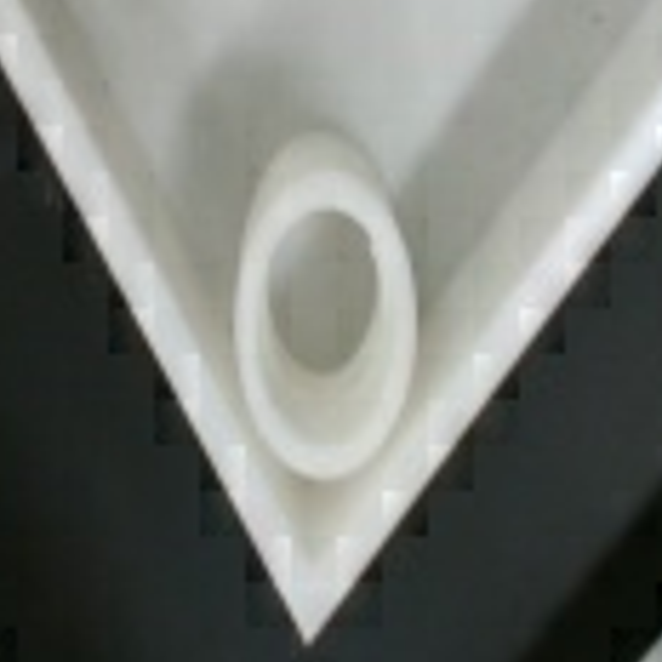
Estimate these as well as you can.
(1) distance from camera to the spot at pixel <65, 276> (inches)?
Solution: 7.3
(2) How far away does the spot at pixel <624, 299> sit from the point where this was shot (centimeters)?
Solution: 19.7
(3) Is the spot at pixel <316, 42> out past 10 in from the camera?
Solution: no
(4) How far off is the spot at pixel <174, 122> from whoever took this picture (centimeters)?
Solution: 17.8
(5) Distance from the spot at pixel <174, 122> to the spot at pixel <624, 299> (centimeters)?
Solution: 9.8
